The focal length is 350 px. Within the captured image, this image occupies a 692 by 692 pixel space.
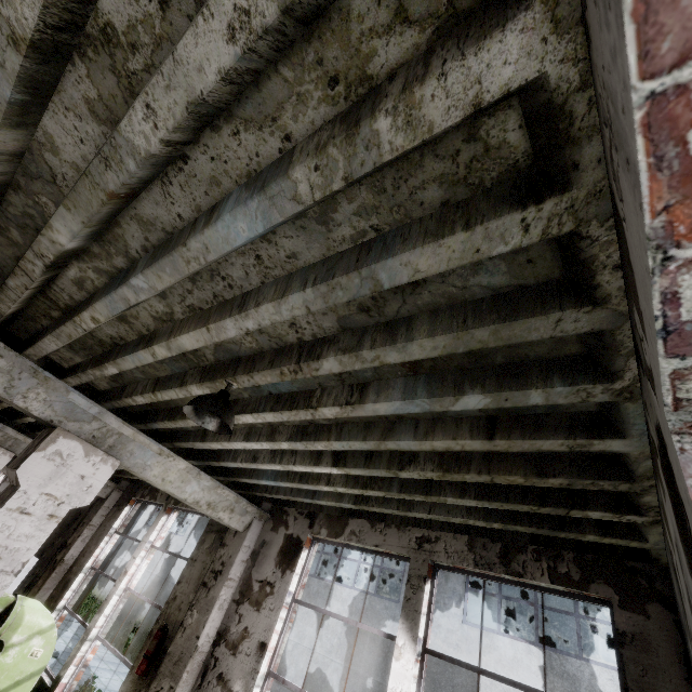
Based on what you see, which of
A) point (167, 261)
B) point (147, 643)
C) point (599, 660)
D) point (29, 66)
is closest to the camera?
point (29, 66)

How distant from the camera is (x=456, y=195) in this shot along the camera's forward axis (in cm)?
144

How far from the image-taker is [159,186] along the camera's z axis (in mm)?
1898

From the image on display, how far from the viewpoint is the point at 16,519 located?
3.55 m

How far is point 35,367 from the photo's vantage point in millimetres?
3824

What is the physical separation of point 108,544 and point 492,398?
10.2m

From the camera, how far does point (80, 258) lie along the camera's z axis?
8.68 feet

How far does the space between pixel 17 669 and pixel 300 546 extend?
16.5ft

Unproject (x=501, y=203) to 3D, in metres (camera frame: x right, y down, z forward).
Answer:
(0.59, -0.54, 1.32)

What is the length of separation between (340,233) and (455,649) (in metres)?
14.6

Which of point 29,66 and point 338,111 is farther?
point 29,66

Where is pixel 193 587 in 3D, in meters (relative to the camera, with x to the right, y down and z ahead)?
(-2.55, 4.03, 5.77)

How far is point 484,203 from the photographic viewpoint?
1.37 metres

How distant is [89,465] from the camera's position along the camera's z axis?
4.10 m

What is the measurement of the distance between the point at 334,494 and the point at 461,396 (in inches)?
129

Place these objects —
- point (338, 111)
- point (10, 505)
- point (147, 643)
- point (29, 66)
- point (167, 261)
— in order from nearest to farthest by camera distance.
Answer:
point (338, 111) → point (29, 66) → point (167, 261) → point (10, 505) → point (147, 643)

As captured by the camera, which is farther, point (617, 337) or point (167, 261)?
point (167, 261)

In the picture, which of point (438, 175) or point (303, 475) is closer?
point (438, 175)

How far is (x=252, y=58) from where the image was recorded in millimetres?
1217

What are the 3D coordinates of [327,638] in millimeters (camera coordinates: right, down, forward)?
(-743, 11491, 13594)

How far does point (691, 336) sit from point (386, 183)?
1.16 metres

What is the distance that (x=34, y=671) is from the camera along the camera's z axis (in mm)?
5637

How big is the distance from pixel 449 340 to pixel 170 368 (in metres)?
2.97
